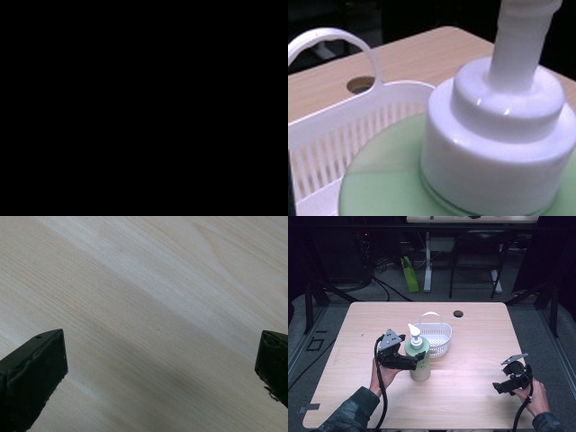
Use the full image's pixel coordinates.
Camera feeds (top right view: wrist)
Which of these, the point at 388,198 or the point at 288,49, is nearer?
the point at 388,198

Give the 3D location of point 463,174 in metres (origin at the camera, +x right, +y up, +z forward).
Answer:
(0.007, -0.014, 0.076)

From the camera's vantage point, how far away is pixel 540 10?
65 millimetres

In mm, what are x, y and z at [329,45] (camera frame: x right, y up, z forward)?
(-533, 325, 1895)

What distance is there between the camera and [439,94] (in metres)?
0.086

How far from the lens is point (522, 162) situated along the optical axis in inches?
2.80

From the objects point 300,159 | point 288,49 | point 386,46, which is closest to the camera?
point 288,49

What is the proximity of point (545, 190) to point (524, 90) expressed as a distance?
24 millimetres

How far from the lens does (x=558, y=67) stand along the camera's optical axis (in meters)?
1.321

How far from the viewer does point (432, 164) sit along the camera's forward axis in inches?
3.30

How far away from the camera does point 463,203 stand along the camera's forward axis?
82 millimetres

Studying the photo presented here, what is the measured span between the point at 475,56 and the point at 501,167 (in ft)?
1.706

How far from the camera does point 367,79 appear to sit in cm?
49.8

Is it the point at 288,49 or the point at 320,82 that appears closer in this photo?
the point at 288,49

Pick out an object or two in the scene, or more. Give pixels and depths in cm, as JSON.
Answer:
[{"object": "basket", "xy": [308, 135], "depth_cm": 26.1}]

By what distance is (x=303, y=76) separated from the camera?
495 mm
